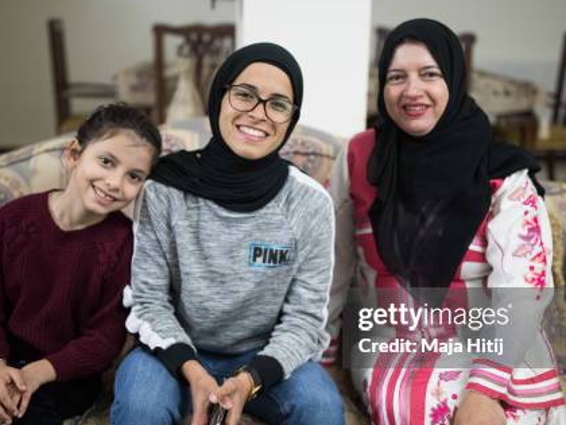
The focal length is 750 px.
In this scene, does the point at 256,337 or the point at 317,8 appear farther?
the point at 317,8

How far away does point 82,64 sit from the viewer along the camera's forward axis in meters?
5.49

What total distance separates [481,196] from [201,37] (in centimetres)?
251

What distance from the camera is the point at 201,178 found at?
1.48 m

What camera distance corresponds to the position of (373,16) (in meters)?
5.68

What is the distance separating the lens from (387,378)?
149 cm

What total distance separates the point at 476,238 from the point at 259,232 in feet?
1.49

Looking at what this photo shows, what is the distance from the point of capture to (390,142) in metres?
1.62

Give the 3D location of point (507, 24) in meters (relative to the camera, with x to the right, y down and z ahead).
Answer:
(1.73, -1.44, 5.85)

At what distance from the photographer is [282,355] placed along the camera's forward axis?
1.40 metres

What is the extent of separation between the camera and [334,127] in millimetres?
2196

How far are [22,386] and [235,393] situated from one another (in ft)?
1.32

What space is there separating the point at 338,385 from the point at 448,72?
2.33 feet

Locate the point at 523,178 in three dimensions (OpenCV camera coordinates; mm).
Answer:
(492, -69, 1545)

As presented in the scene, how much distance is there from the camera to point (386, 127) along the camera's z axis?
1.65m

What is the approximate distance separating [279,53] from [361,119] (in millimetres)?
789

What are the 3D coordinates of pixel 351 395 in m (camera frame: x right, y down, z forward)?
(0.15, 0.39, 1.60)

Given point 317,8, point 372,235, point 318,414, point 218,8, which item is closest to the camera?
point 318,414

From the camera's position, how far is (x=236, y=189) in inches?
57.3

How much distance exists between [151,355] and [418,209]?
623 millimetres

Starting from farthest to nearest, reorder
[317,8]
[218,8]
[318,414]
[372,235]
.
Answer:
[218,8], [317,8], [372,235], [318,414]

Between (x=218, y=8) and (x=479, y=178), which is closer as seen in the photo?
(x=479, y=178)

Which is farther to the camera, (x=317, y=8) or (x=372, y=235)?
(x=317, y=8)
